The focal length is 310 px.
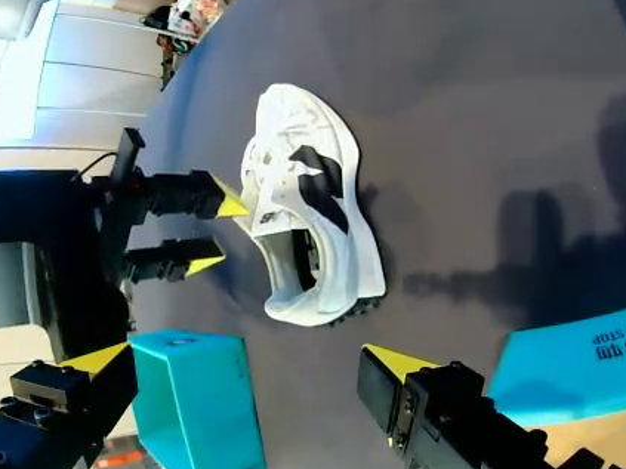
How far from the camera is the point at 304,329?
0.409m

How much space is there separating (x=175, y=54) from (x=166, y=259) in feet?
9.627

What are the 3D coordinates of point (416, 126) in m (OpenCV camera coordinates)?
(0.110, -0.108, 0.297)

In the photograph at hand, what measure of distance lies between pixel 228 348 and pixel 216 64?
0.537m

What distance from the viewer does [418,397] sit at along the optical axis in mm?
71

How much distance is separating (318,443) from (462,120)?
0.445m

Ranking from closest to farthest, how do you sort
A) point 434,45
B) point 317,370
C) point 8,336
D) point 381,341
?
point 434,45 → point 381,341 → point 317,370 → point 8,336

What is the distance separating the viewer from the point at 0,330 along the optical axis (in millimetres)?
1279

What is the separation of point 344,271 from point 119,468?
454.4cm

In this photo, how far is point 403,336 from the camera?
314 mm

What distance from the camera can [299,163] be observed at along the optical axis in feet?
1.017

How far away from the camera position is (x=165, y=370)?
69.3 cm

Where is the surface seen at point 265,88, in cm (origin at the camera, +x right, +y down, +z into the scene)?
(-6.6, -22.8, 44.6)

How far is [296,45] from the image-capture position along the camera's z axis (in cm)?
39.7

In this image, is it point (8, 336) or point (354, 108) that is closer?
point (354, 108)

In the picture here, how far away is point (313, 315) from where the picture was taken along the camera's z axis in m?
0.278

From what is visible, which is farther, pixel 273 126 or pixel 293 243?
pixel 293 243

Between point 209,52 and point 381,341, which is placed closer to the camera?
point 381,341

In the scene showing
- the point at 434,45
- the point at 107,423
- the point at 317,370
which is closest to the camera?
the point at 107,423

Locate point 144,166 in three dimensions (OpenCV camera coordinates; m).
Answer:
(-0.496, -0.207, 0.820)

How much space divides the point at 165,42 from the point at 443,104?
2.968m

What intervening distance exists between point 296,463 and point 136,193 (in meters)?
0.490

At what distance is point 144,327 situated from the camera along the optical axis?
2.876 ft
